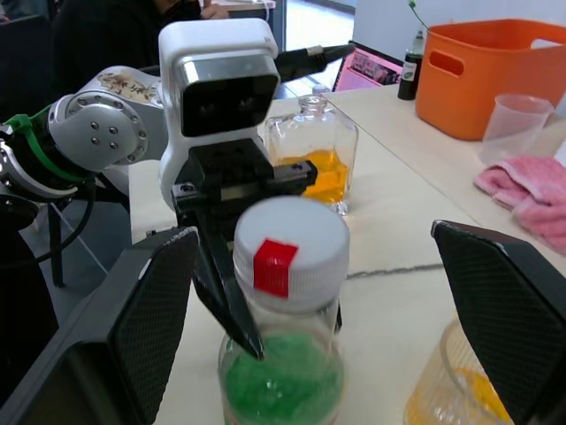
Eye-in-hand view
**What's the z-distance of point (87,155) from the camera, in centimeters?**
24.3

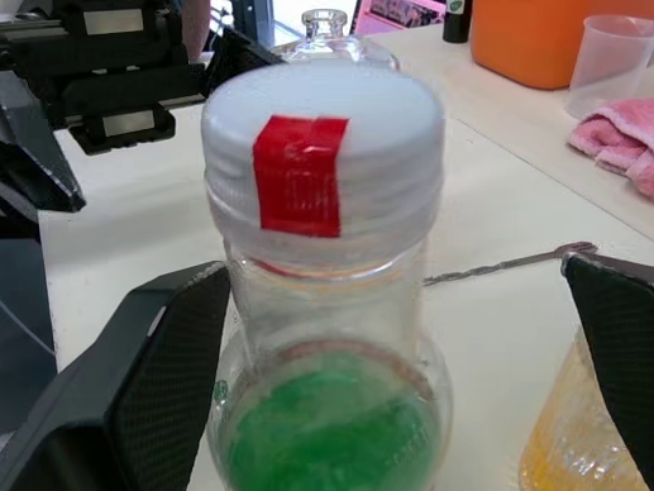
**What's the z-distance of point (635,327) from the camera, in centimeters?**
7.4

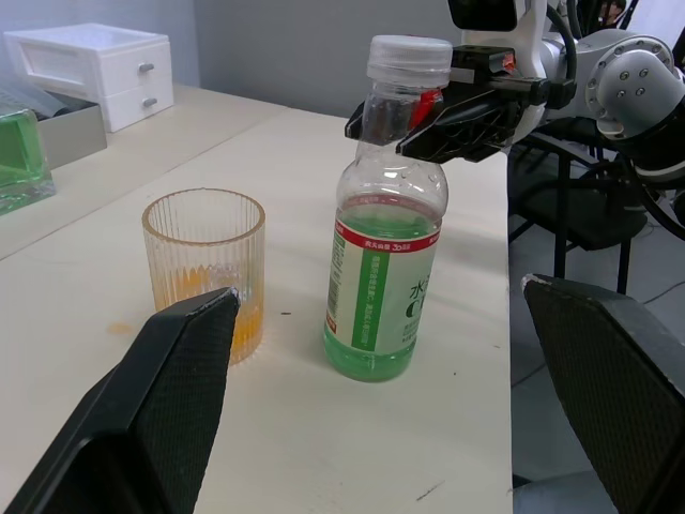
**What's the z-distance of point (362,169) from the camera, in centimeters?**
21.2

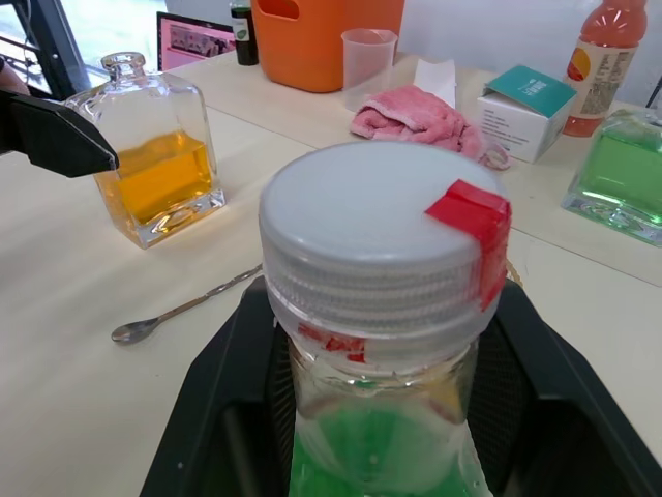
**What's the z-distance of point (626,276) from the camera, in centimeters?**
32.0

